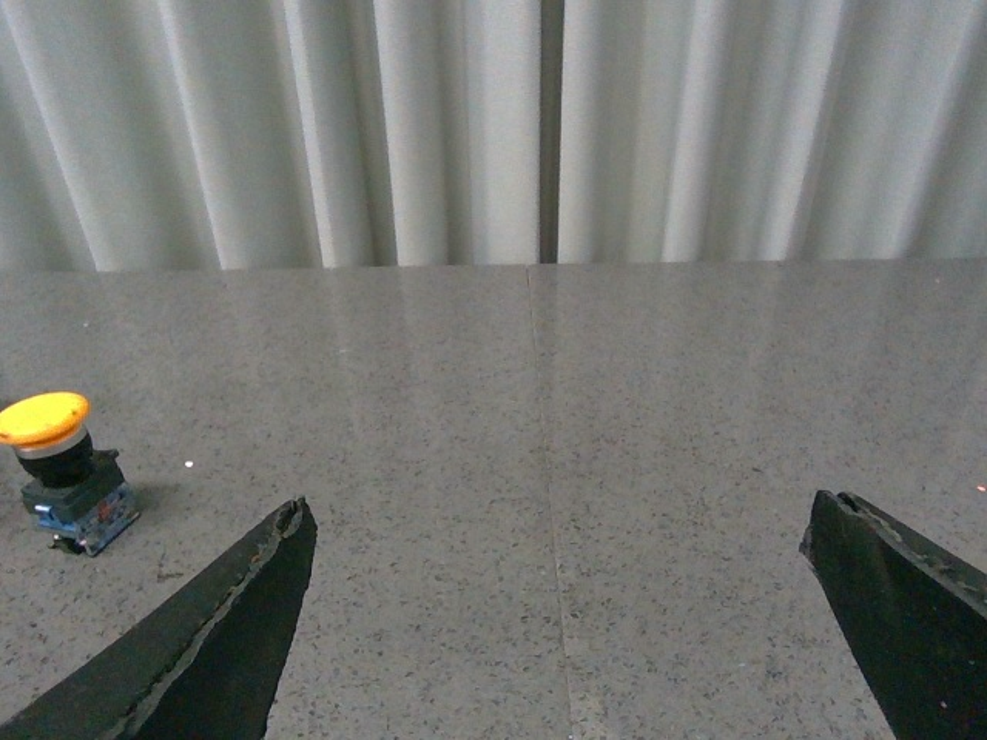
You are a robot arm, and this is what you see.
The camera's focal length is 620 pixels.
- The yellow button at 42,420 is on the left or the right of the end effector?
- Left
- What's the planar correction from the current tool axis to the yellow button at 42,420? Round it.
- Left by 8 inches, then down by 3 inches
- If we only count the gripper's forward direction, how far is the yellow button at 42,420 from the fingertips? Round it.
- Around 6 inches
